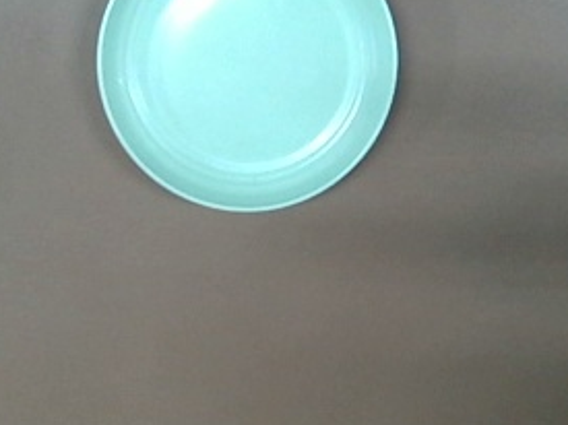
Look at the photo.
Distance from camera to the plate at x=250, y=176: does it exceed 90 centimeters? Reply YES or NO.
NO.

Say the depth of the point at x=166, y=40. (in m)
0.541

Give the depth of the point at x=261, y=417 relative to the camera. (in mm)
618

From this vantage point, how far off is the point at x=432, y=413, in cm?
62.0

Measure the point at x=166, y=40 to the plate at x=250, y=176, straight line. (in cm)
11.0

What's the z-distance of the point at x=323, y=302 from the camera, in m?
0.595

